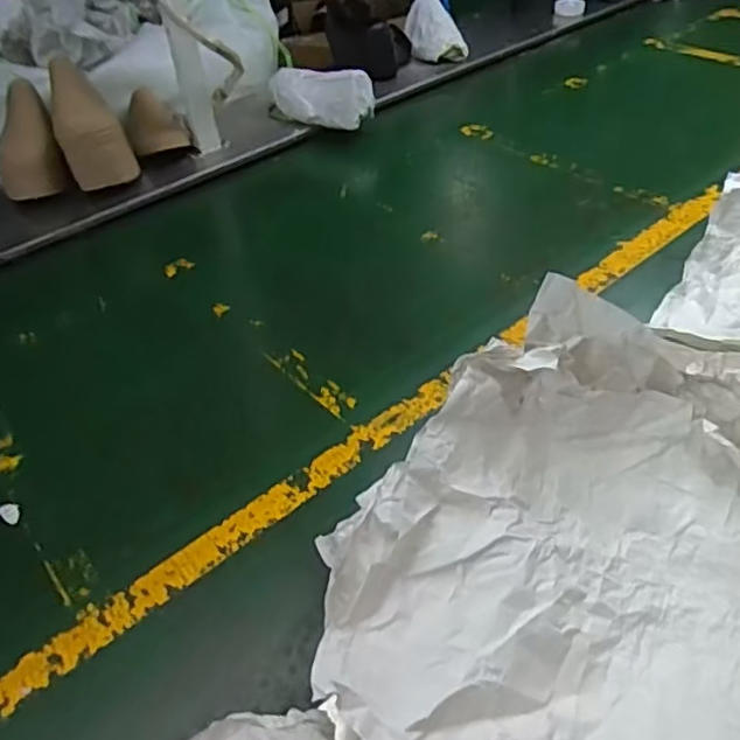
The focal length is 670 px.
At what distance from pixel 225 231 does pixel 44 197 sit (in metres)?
0.28

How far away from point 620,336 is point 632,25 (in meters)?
1.47

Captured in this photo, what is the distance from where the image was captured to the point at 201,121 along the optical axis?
3.540 feet

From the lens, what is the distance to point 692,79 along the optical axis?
4.370 feet

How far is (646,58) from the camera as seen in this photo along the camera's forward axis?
1402mm

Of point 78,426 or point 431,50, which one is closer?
point 78,426

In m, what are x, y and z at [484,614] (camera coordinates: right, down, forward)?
(0.076, 0.161, 0.440)

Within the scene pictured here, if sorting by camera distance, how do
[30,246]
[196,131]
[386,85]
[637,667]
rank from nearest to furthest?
[637,667] < [30,246] < [196,131] < [386,85]

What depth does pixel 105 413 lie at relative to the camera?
84.0 cm

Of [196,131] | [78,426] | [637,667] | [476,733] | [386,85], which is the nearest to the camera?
[476,733]

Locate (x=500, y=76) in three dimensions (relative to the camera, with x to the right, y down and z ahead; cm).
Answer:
(27.0, -61.0, 138.7)

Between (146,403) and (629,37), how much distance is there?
4.843 feet

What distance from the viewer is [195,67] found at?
3.378 ft

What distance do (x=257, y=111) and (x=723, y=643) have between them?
1072 millimetres

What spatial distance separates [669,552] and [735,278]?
0.37 meters

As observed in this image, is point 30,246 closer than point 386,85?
Yes

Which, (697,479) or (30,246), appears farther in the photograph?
(30,246)

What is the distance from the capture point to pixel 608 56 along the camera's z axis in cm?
142.4

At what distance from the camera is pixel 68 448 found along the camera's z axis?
78.8 cm

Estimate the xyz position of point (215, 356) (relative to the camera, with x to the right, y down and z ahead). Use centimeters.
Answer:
(-24.1, -2.1, 104.2)

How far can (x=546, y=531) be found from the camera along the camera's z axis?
18.79 inches

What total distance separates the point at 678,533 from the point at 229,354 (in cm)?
74.9

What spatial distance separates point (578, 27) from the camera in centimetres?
157.7
